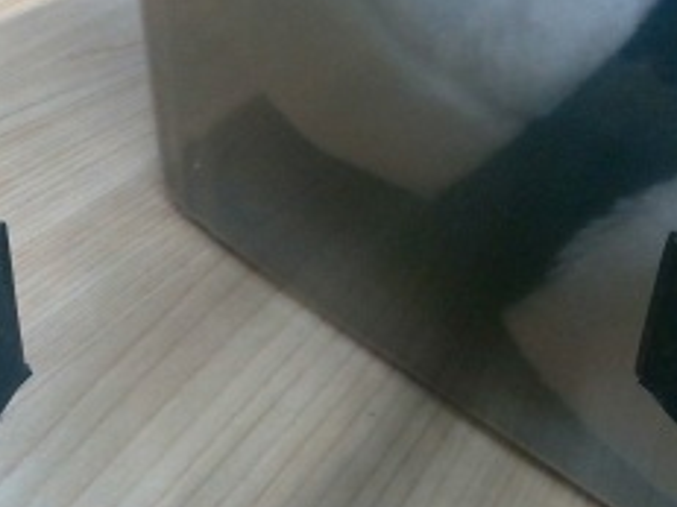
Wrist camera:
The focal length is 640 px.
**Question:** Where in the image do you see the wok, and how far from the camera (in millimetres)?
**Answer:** can't see any wok

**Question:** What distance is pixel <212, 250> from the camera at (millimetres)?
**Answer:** 178

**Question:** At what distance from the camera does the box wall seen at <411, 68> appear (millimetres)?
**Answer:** 100

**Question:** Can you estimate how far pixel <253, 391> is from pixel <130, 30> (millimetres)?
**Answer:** 153

